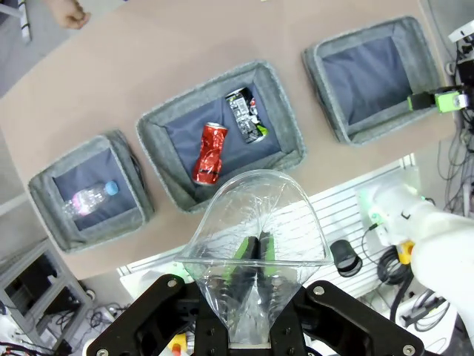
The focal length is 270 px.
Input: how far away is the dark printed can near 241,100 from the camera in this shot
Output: 50.4 cm
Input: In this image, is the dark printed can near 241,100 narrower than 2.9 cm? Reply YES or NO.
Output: NO
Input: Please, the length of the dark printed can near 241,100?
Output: 10.8 cm
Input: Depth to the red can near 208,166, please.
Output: 54.4 cm
